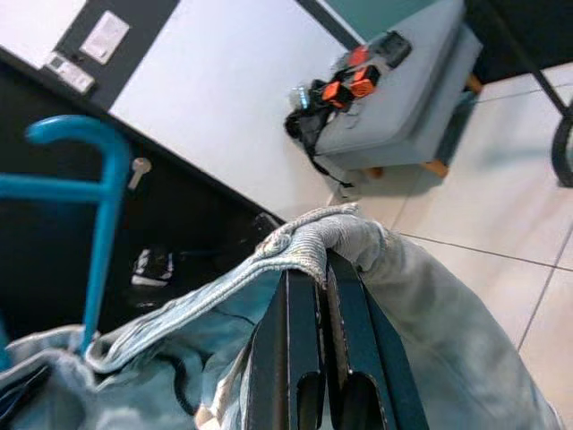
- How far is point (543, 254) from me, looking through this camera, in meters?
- about 0.843 m
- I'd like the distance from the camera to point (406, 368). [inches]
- about 2.8 in
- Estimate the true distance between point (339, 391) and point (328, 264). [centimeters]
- about 3.1 cm
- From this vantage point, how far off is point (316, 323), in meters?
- about 0.075 m
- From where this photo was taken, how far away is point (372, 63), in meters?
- about 1.165 m
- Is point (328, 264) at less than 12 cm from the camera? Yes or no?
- yes
